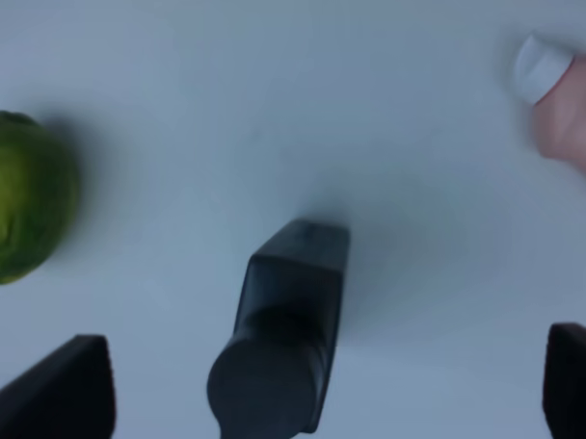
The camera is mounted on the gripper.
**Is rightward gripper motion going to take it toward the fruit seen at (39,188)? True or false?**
false

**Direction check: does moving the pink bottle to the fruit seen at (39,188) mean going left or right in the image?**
left

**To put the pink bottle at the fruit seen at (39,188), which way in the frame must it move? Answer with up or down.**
down

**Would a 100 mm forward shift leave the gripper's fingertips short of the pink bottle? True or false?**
true

